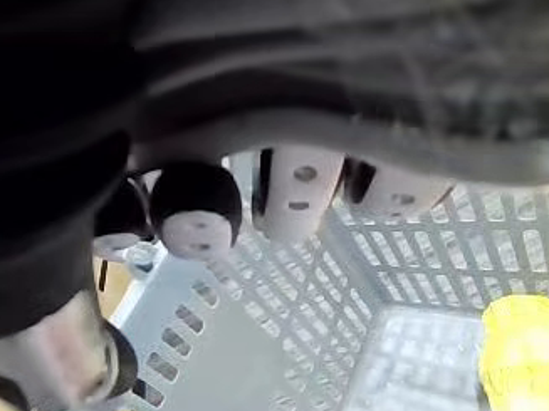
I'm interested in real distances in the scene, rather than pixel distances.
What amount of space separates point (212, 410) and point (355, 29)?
0.231m

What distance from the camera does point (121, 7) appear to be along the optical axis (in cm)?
5.5

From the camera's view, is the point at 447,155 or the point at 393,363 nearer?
the point at 447,155

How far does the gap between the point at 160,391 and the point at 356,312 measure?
0.496 ft

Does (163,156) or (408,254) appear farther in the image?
(408,254)

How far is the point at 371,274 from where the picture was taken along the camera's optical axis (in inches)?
13.00

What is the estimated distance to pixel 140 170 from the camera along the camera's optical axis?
0.269 ft

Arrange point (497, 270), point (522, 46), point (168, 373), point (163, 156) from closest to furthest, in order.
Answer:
point (522, 46) → point (163, 156) → point (168, 373) → point (497, 270)

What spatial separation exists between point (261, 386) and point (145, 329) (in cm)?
8.3

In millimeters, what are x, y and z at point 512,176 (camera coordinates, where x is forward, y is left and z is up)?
(69, -29, 3)

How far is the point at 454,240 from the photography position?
0.312 m

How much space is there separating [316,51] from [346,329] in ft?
0.937

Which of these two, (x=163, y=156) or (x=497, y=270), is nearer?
(x=163, y=156)

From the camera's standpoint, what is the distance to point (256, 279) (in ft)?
0.880

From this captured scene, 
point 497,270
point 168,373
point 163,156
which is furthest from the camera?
point 497,270

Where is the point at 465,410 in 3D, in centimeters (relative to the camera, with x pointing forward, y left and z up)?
(30.4, -11.1, -12.0)

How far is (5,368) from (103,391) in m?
0.025

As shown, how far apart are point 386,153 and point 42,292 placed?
0.049 meters

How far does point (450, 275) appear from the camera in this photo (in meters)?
0.325

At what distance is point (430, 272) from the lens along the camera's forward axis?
327 mm

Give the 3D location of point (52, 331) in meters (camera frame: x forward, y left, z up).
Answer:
(0.068, 0.032, -0.018)

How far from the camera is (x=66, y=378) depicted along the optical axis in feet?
0.253

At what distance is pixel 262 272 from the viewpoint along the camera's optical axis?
27.2cm
